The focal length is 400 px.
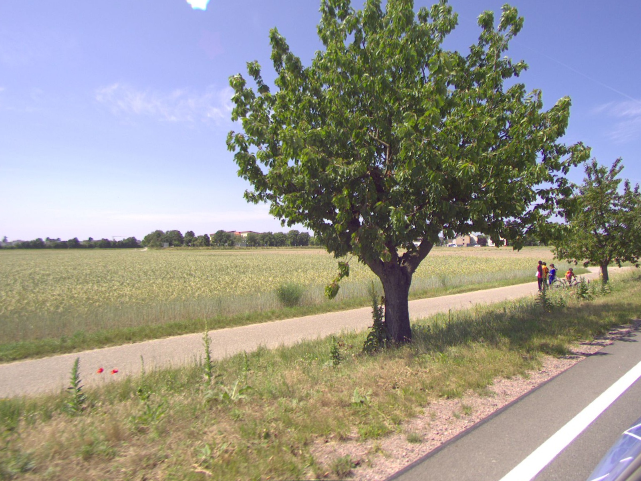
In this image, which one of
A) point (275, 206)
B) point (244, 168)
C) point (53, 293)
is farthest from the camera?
point (53, 293)

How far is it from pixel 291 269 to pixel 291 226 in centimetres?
1207

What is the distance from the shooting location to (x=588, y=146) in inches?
291

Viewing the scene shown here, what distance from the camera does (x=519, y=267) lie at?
27.3 m

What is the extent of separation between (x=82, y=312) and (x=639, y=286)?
711 inches

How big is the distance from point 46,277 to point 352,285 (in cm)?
1235

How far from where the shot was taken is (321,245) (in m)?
6.67

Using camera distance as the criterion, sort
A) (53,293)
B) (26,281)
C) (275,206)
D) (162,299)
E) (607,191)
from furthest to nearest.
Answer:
(607,191) > (26,281) > (162,299) > (53,293) > (275,206)

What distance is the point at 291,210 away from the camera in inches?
313

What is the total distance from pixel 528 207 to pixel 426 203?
7.45 feet

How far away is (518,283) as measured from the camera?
971 inches

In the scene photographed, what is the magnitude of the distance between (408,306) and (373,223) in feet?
33.3

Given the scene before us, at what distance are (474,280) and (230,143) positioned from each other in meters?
20.1

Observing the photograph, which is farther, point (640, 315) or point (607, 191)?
point (607, 191)

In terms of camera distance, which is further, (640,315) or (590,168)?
(590,168)

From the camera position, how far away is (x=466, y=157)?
638cm

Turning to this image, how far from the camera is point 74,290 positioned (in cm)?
1152

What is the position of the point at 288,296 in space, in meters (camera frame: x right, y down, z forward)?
(-1.19, 1.99, 14.59)

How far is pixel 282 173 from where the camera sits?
606 centimetres

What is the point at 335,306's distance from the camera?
1495 centimetres

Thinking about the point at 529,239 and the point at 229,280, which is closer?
the point at 529,239

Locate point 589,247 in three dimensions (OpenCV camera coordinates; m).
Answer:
(11.89, 0.31, 17.71)

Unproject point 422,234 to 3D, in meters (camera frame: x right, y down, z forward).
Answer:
(1.76, -0.10, 6.93)
